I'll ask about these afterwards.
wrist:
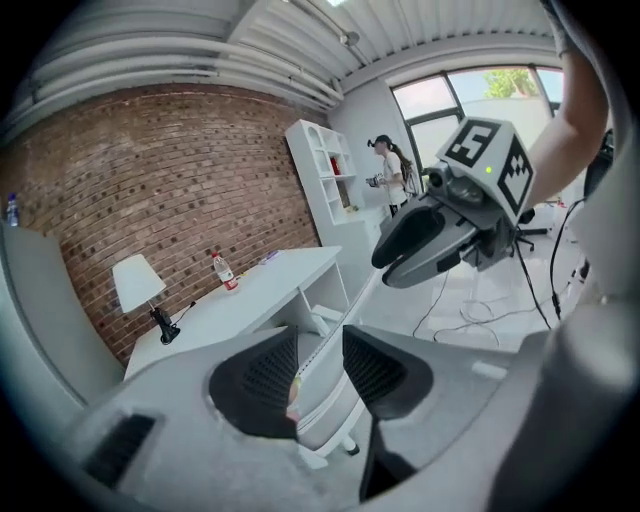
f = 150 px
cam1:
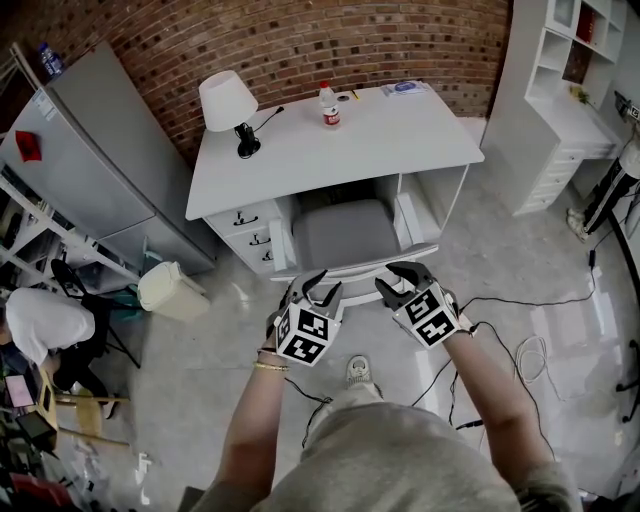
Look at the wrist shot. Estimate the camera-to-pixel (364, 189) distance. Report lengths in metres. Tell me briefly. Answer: Along the camera's viewing axis, pixel (364, 189) is 2.38 m out.
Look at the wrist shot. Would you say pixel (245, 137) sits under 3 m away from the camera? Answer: Yes
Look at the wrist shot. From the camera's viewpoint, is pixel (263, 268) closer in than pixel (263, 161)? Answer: Yes
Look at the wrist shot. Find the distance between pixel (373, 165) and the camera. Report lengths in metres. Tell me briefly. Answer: The camera sees pixel (373, 165) at a depth of 2.17 m.
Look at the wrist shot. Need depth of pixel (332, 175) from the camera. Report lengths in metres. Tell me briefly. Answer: From the lens, pixel (332, 175) is about 1.56 m away.
